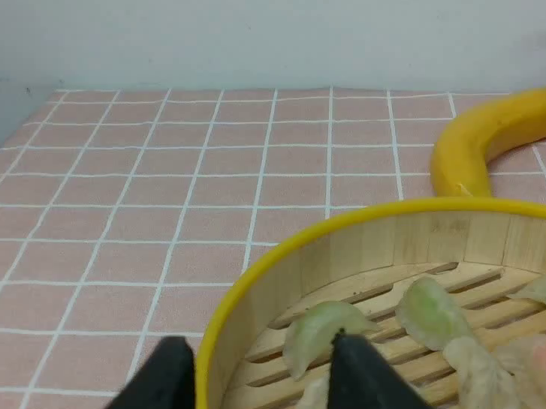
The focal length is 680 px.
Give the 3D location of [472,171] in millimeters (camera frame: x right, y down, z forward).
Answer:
(113, -19, 390)

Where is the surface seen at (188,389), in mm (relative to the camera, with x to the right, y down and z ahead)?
(-12, 28, 100)

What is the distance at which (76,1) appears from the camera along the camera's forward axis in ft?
1.640

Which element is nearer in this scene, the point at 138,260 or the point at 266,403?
the point at 266,403

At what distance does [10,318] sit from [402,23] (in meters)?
0.331

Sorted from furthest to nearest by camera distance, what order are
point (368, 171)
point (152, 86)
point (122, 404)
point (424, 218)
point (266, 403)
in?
point (152, 86) → point (368, 171) → point (424, 218) → point (266, 403) → point (122, 404)

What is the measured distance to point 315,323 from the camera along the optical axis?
29.9cm

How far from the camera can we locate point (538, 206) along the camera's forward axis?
0.321 m

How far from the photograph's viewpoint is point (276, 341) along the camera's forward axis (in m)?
0.305

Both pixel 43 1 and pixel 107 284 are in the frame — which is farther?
pixel 43 1

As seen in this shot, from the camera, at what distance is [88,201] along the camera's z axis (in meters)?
0.416

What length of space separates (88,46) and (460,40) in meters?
0.278

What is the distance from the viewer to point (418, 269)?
1.121 ft

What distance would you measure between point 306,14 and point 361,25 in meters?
0.040

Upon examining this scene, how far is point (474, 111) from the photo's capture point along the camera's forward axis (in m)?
0.433

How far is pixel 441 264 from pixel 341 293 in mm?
55

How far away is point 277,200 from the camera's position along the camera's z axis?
0.412m
